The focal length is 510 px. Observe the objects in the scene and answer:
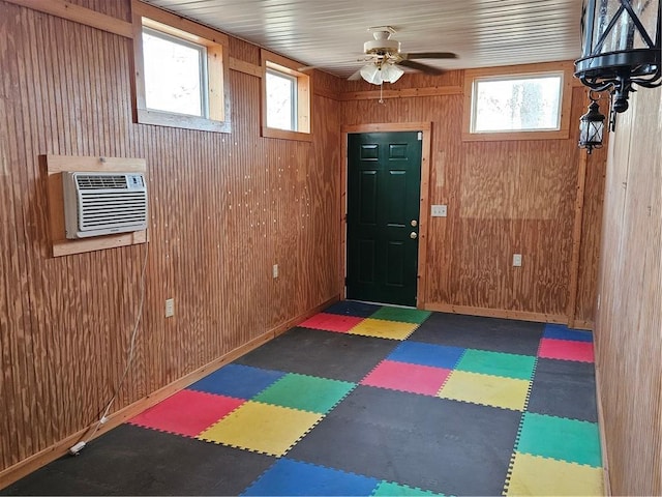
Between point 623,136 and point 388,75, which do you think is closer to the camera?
point 623,136

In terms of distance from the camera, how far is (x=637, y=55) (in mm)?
1249

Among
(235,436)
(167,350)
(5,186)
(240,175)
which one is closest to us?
(5,186)

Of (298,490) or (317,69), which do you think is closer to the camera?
(298,490)

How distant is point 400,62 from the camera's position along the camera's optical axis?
4.43 meters

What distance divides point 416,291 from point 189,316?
305 cm

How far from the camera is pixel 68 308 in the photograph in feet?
9.57

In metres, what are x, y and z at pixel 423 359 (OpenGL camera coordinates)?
(0.80, -0.97, -4.43)

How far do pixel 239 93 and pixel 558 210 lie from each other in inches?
136

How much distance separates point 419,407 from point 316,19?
9.30ft

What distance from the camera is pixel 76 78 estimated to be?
9.44ft

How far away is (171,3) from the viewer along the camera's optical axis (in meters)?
3.32

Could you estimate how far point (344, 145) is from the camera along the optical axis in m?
6.20

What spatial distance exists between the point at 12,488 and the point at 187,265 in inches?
68.0

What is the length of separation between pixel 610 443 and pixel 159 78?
3.59 meters

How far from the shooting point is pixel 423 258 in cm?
601

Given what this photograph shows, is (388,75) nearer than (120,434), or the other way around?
(120,434)

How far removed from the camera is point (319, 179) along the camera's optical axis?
5781mm

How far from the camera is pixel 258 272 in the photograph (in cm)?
475

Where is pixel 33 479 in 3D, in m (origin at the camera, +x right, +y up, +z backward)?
(-1.57, -1.22, -2.69)

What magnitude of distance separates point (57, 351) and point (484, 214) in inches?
172

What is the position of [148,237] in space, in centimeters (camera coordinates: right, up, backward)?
(-123, 7, -343)

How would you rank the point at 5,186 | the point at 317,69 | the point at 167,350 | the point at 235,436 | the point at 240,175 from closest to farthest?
the point at 5,186, the point at 235,436, the point at 167,350, the point at 240,175, the point at 317,69
